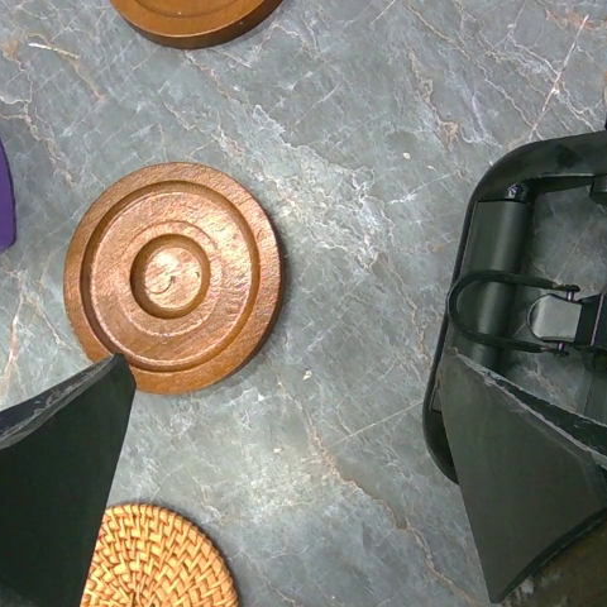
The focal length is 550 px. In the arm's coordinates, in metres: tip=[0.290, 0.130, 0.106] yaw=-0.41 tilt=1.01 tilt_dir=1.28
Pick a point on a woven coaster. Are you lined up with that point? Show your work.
Woven coaster: pixel (159, 568)
Going straight down, the gripper lands at: (327, 367)
Error right in the image ≈ -0.077 m
Error up in the image ≈ -0.091 m
Image right, in the arm's axes = (cos(yaw), sin(yaw)) = (cos(-0.41), sin(-0.41)) = (0.917, -0.399)
Image up, in the arm's axes = (-sin(yaw), cos(yaw)) = (0.399, 0.917)
Move = error right × image right + error up × image up = -0.077 × (0.917, -0.399) + (-0.091) × (0.399, 0.917) = (-0.107, -0.053) m
New position = tip + move = (0.290, 0.130) + (-0.107, -0.053) = (0.183, 0.077) m
Length of the move = √((-0.107)² + (-0.053)²) = 0.119 m
Lined up (within 0.02 m)? 0.119 ≥ 0.02, so no
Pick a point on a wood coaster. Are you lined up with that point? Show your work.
Wood coaster: pixel (175, 281)
Going straight down, the gripper lands at: (327, 367)
Error right in the image ≈ -0.072 m
Error up in the image ≈ 0.042 m
Image right, in the arm's axes = (cos(yaw), sin(yaw)) = (cos(-0.41), sin(-0.41)) = (0.917, -0.399)
Image up, in the arm's axes = (-sin(yaw), cos(yaw)) = (0.399, 0.917)
Move = error right × image right + error up × image up = -0.072 × (0.917, -0.399) + 0.042 × (0.399, 0.917) = (-0.049, 0.067) m
New position = tip + move = (0.290, 0.130) + (-0.049, 0.067) = (0.241, 0.197) m
Length of the move = √((-0.049)² + 0.067²) = 0.083 m
Lined up (within 0.02 m)? 0.083 ≥ 0.02, so no
